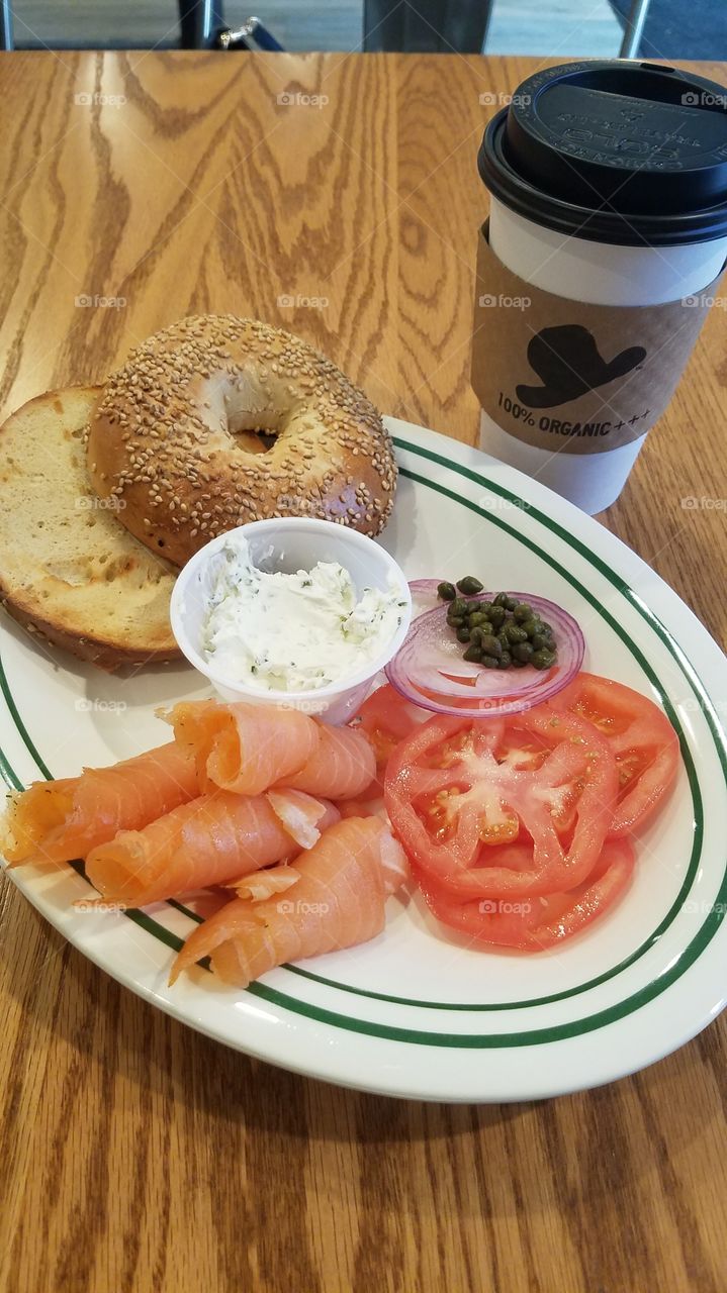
### Actual length of the cream cheese, please. Give it in centimeters. No need to be exact.
6 cm

### Need the rolled salmon slice near <197, 848>'s length. Give it in centimeters. No need to be exact.
7 cm

### Along the viewing direction, how far away is the cream cheese in centimeters? No need to be exact.
40 cm

### In the real world, how long is the sesame bagel near <236, 436> in centimeters? No need to be exact.
11 cm

### Can I get the width of the sliced tomato near <504, 800> in centimeters? No need to be exact.
7 cm

### gripper aperture needed for the coffee cup sleeve in centimeters? No need to be exact.
7 cm

